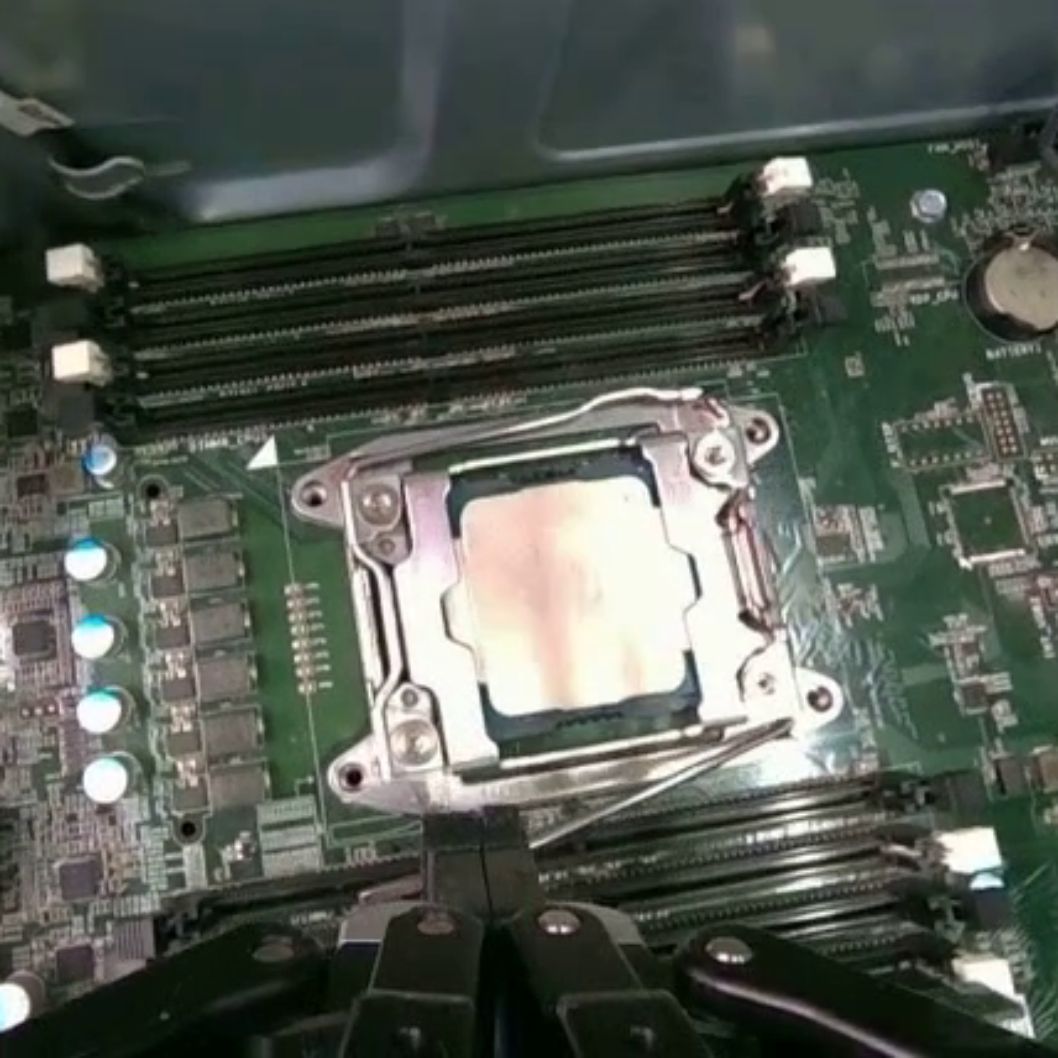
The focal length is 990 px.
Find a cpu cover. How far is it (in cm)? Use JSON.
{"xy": [384, 592], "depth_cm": 19.2}
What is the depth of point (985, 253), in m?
0.218
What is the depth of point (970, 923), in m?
0.172
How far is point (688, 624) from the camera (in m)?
0.191
